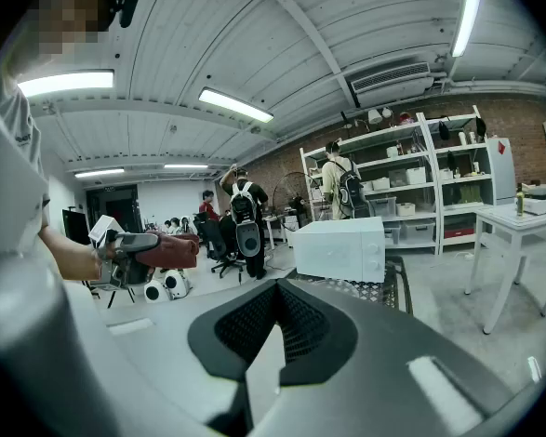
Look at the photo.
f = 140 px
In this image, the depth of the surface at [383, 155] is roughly 1.95 m.
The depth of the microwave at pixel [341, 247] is 0.59 m.
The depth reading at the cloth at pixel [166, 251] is 0.24 m.
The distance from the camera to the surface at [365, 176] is 2.22 m.
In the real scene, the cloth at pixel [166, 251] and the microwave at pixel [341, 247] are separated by 0.64 m, point to point.
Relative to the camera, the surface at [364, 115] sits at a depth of 1.98 m.
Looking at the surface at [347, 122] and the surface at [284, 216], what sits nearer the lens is the surface at [347, 122].
